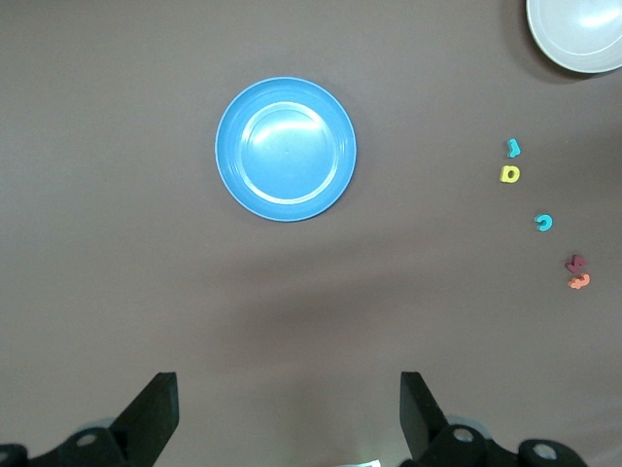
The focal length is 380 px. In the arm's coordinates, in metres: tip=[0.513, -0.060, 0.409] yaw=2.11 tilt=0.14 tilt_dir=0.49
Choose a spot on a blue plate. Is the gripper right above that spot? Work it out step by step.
Blue plate: pixel (285, 149)
Going straight down, the gripper lands at: (308, 217)
Error right in the picture: about -0.032 m
Error up in the picture: about 0.101 m
Picture right, in the arm's axes = (cos(yaw), sin(yaw)) = (cos(2.11), sin(2.11)) = (-0.513, 0.858)
Picture up, in the arm's axes = (-sin(yaw), cos(yaw)) = (-0.858, -0.513)
Move = error right * picture right + error up * picture up = -0.032 * (-0.513, 0.858) + 0.101 * (-0.858, -0.513) = (-0.070, -0.079) m
Target = tip + move = (0.513, -0.060) + (-0.070, -0.079) = (0.443, -0.139) m
Distance to move = sqrt((-0.070)^2 + (-0.079)^2) = 0.106 m
Lined up (within 0.02 m)? 0.106 >= 0.02, so no
